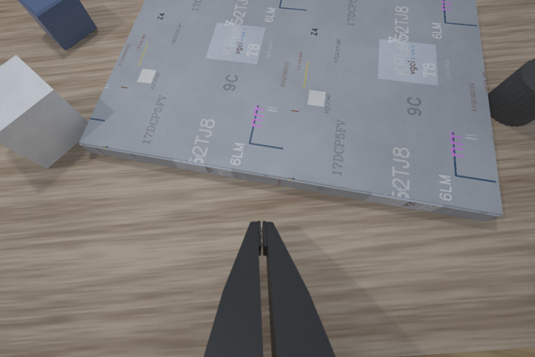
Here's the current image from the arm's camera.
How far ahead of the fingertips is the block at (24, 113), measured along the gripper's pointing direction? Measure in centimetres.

4.0 cm

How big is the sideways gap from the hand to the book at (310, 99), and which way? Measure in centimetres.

3.3 cm to the right

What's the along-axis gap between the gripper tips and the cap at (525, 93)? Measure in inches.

2.2 in

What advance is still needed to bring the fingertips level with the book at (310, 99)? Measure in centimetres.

7.1 cm

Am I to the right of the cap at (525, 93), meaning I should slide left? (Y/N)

N

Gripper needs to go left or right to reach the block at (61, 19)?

Left

